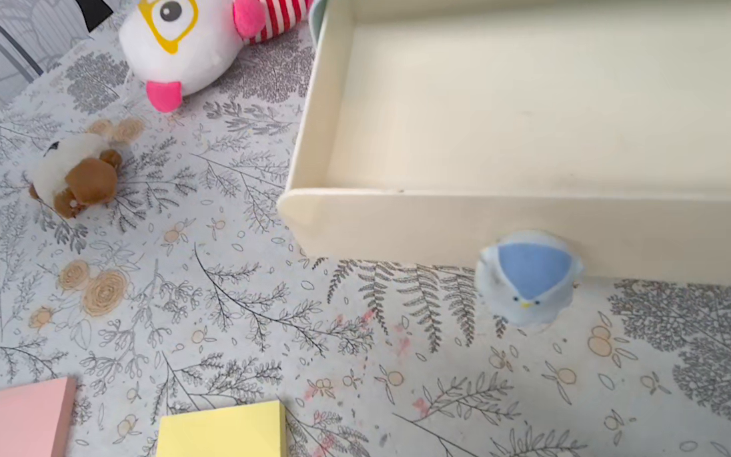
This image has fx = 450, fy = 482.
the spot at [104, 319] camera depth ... 31.0 centimeters
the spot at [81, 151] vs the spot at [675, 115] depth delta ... 18.4 centimeters
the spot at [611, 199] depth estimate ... 13.4 centimeters
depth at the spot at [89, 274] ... 33.6 centimeters
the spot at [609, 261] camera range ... 15.8 centimeters
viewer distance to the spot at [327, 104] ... 20.3 centimeters
